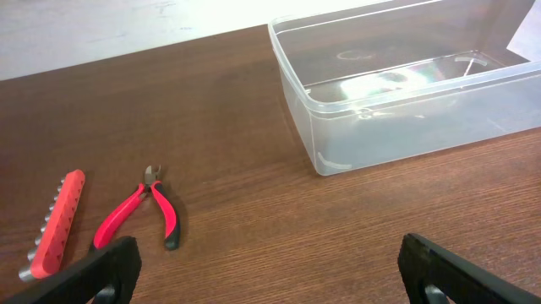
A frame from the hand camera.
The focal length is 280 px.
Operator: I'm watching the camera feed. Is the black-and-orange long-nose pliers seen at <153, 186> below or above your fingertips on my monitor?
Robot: above
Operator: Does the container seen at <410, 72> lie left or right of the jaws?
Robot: right
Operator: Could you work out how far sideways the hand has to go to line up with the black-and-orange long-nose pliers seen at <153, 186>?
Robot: 125 mm left
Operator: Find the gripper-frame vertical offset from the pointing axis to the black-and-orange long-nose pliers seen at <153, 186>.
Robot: 88 mm down
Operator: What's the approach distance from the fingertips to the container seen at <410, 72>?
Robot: 327 mm
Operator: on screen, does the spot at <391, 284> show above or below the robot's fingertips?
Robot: below
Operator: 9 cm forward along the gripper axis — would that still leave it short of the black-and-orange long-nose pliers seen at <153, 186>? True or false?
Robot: true
